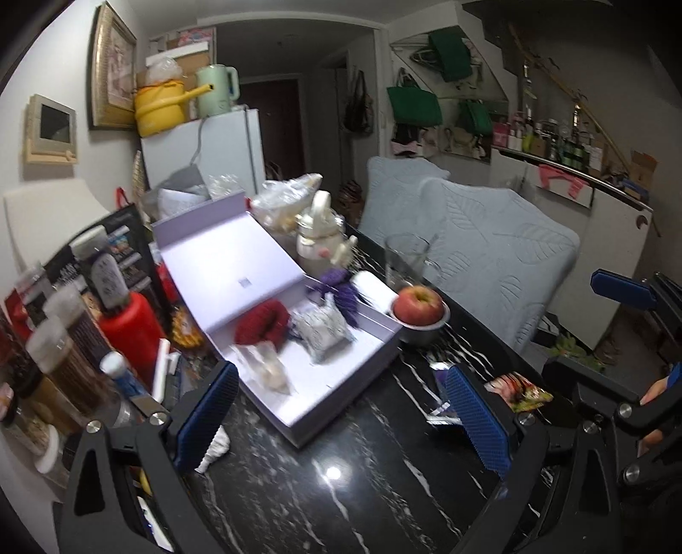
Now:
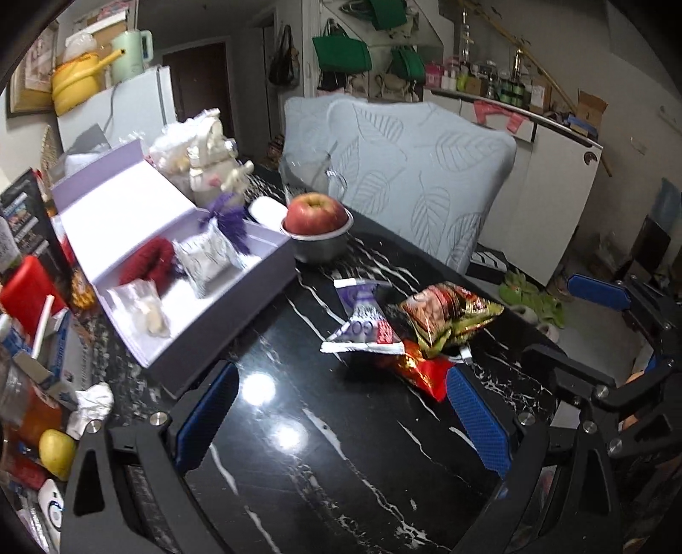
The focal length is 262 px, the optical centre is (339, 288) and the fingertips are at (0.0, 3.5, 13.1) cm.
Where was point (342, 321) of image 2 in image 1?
[437, 397]
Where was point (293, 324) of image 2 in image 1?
[397, 395]
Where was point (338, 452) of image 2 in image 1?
[426, 492]
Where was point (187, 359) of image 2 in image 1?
[314, 418]
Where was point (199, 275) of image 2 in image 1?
[320, 346]
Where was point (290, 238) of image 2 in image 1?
[402, 326]
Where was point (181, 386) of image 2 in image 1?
[303, 437]
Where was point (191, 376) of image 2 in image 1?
[313, 430]
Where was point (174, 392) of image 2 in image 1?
[296, 442]
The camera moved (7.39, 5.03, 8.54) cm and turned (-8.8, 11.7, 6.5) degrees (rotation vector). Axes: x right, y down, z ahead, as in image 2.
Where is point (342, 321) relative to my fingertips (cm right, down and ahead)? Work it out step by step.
In image 1: (437, 397)
Lens distortion: too large to triangulate
Depth ≈ 28.8 cm
Right of the camera = (x - centre x) · depth / focal length = (342 - 339) · 28.8 / 262 = 0.3 cm
Down from the camera = (y - centre y) · depth / focal length = (321 - 288) · 28.8 / 262 = 3.6 cm
From the fingertips = (right, down, depth) - fingertips = (0.3, 3.6, 28.8) - (0.0, 3.5, 13.1) = (0.3, 0.1, 15.7) cm
Between the fingers? no
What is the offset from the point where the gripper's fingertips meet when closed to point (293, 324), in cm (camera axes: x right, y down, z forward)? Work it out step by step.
In image 1: (397, 395)
Lens distortion: too large to triangulate
Depth ≈ 28.4 cm
Right of the camera = (x - centre x) · depth / focal length = (293 - 339) · 28.4 / 262 = -5.0 cm
Down from the camera = (y - centre y) · depth / focal length = (324 - 288) · 28.4 / 262 = 3.9 cm
From the fingertips = (right, down, depth) - fingertips = (-5.0, 3.9, 28.4) - (0.0, 3.5, 13.1) = (-5.0, 0.4, 15.3) cm
Between the fingers? no
